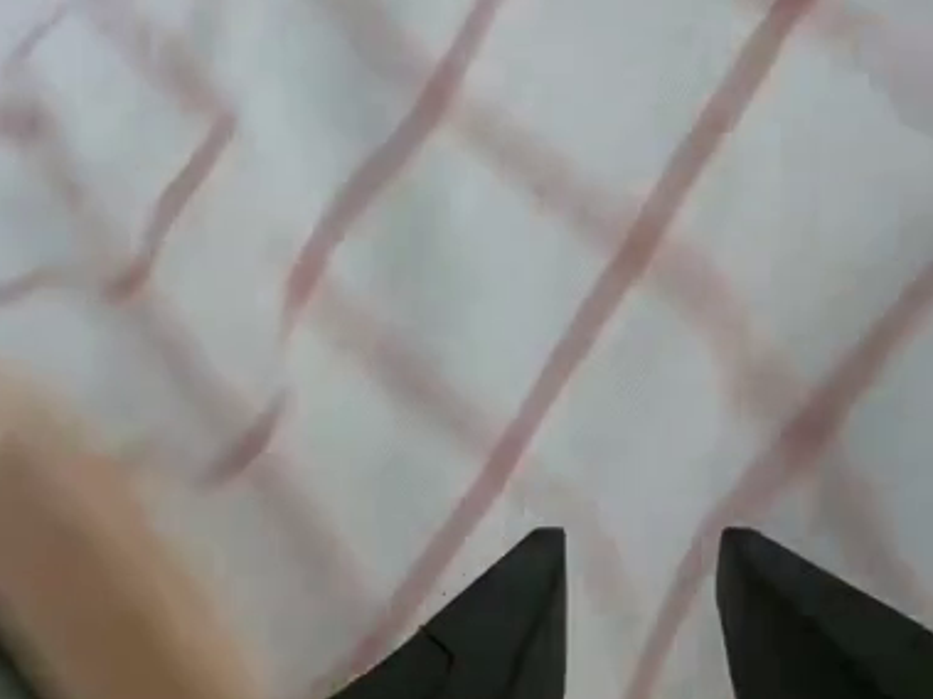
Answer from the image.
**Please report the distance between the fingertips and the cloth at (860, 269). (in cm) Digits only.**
7.4

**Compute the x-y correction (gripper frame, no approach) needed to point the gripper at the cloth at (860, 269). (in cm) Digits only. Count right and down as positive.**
4.1, -3.2

